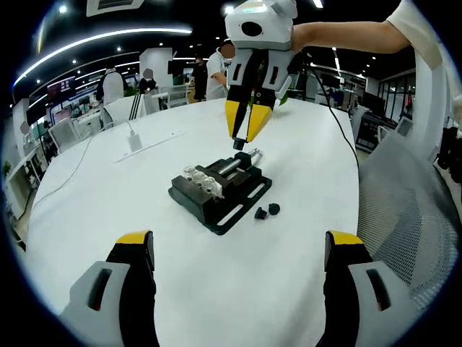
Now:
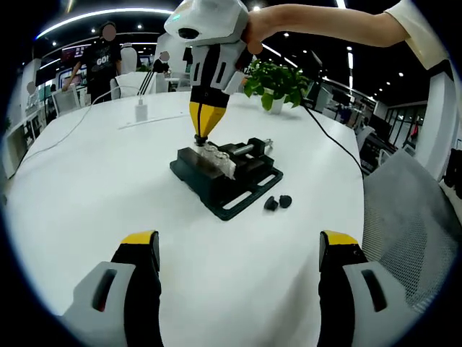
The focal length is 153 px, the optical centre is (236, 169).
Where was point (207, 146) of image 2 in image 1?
[195, 172]
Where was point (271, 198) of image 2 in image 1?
[260, 208]
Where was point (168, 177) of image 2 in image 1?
[167, 203]
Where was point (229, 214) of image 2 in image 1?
[223, 229]
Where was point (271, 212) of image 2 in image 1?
[262, 220]
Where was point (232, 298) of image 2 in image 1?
[231, 301]
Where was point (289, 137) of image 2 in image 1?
[279, 138]
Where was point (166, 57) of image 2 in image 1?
[150, 74]
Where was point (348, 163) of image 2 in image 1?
[342, 153]
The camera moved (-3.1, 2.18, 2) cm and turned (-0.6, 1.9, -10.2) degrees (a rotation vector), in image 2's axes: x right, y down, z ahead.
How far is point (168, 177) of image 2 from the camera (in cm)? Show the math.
In image 1: (167, 203)
Lens distortion: too large to triangulate
Estimated depth ≈ 21.6 cm
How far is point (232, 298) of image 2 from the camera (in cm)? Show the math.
In image 1: (231, 301)
Lens distortion: too large to triangulate
Estimated depth ≈ 9.8 cm
